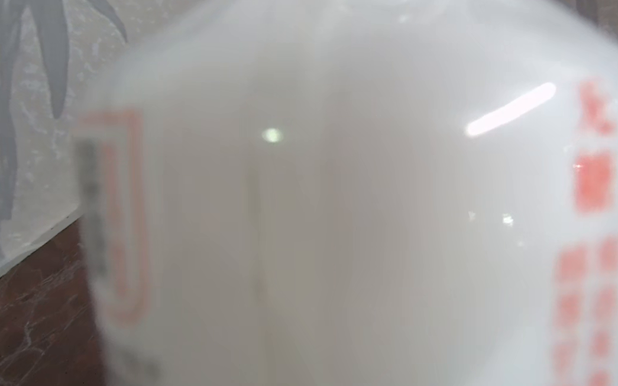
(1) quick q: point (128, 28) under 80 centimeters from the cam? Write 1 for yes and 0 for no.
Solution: 1
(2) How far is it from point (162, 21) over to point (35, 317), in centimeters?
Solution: 35.7
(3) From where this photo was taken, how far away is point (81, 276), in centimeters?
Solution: 47.5
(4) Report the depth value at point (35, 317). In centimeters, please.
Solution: 45.0
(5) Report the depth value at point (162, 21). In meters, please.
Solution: 0.577
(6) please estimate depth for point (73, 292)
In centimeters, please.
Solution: 46.3
